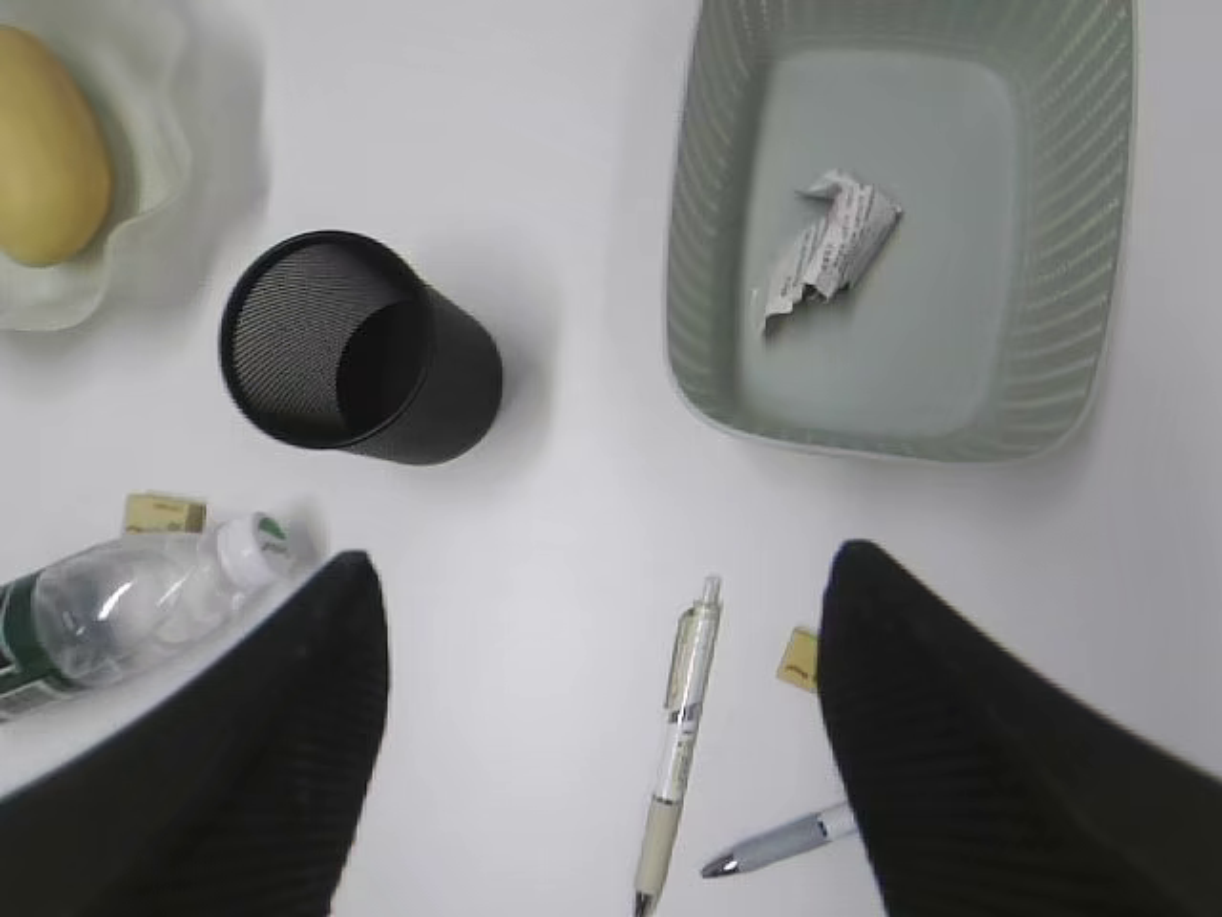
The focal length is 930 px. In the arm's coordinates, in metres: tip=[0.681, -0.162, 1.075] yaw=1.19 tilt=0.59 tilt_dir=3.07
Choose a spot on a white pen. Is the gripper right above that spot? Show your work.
White pen: pixel (697, 625)
Going straight down, the gripper lands at: (724, 565)
Gap right in the image ≈ -0.012 m
Gap up in the image ≈ -0.025 m
Image right, in the arm's axes = (cos(yaw), sin(yaw)) = (cos(1.19), sin(1.19)) = (0.372, 0.928)
Image up, in the arm's axes = (-sin(yaw), cos(yaw)) = (-0.928, 0.372)
Move = gap right · image right + gap up · image up = -0.012 · (0.372, 0.928) + (-0.025) · (-0.928, 0.372) = (0.019, -0.020) m
Target = tip + move = (0.681, -0.162) + (0.019, -0.020) = (0.700, -0.182) m
Distance to move = √(0.019² + (-0.020)²) = 0.028 m
Lined up (within 0.02 m)? 0.028 ≥ 0.02, so no
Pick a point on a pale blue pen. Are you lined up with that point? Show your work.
Pale blue pen: pixel (816, 830)
Going straight down, the gripper lands at: (724, 565)
Gap right in the image ≈ 0.035 m
Gap up in the image ≈ -0.106 m
Image right, in the arm's axes = (cos(yaw), sin(yaw)) = (cos(1.19), sin(1.19)) = (0.372, 0.928)
Image up, in the arm's axes = (-sin(yaw), cos(yaw)) = (-0.928, 0.372)
Move = gap right · image right + gap up · image up = 0.035 · (0.372, 0.928) + (-0.106) · (-0.928, 0.372) = (0.111, -0.007) m
Target = tip + move = (0.681, -0.162) + (0.111, -0.007) = (0.792, -0.169) m
Distance to move = √(0.111² + (-0.007)²) = 0.111 m
Lined up (within 0.02 m)? 0.111 ≥ 0.02, so no
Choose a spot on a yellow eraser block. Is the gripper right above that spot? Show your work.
Yellow eraser block: pixel (149, 511)
Going straight down, the gripper lands at: (724, 565)
Gap right in the image ≈ -0.264 m
Gap up in the image ≈ 0.027 m
Image right, in the arm's axes = (cos(yaw), sin(yaw)) = (cos(1.19), sin(1.19)) = (0.372, 0.928)
Image up, in the arm's axes = (-sin(yaw), cos(yaw)) = (-0.928, 0.372)
Move = gap right · image right + gap up · image up = -0.264 · (0.372, 0.928) + 0.027 · (-0.928, 0.372) = (-0.123, -0.235) m
Target = tip + move = (0.681, -0.162) + (-0.123, -0.235) = (0.558, -0.397) m
Distance to move = √((-0.123)² + (-0.235)²) = 0.265 m
Lined up (within 0.02 m)? 0.265 ≥ 0.02, so no
